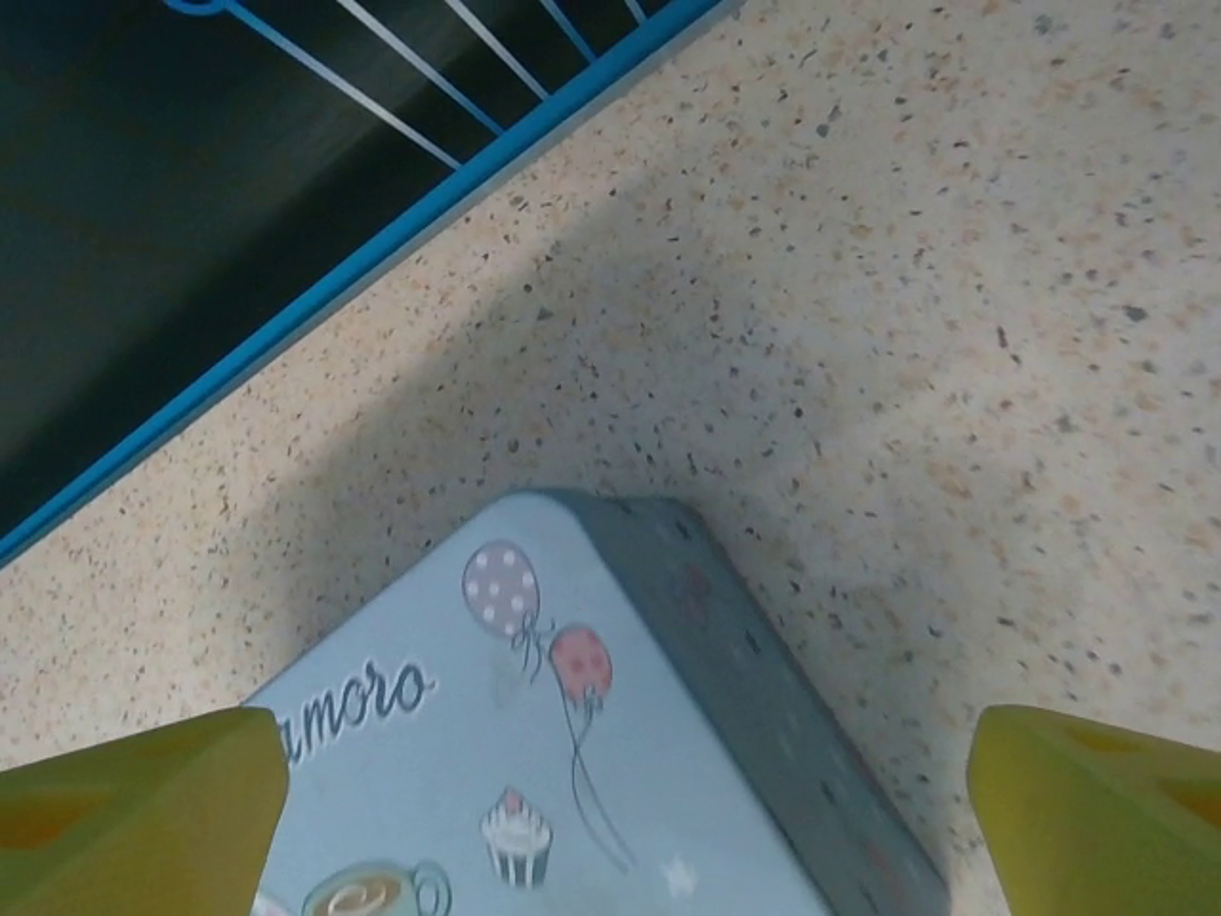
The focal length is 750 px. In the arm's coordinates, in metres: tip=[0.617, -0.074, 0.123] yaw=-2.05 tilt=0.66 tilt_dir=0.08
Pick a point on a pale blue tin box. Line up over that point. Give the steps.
Pale blue tin box: pixel (565, 724)
Spot straight below the gripper: (697, 693)
Offset right in the image ~ -0.023 m
Offset up in the image ~ -0.006 m
Image right, in the arm's axes = (cos(yaw), sin(yaw)) = (cos(-2.05), sin(-2.05)) = (-0.461, -0.887)
Image up, in the arm's axes = (-sin(yaw), cos(yaw)) = (0.887, -0.461)
Move = offset right * image right + offset up * image up = -0.023 * (-0.461, -0.887) + (-0.006) * (0.887, -0.461) = (0.005, 0.023) m
Goal = tip + move = (0.617, -0.074) + (0.005, 0.023) = (0.622, -0.051) m
Distance to move = sqrt(0.005**2 + 0.023**2) = 0.024 m
Lined up before the move (within 0.02 m)? 0.024 >= 0.02, so no
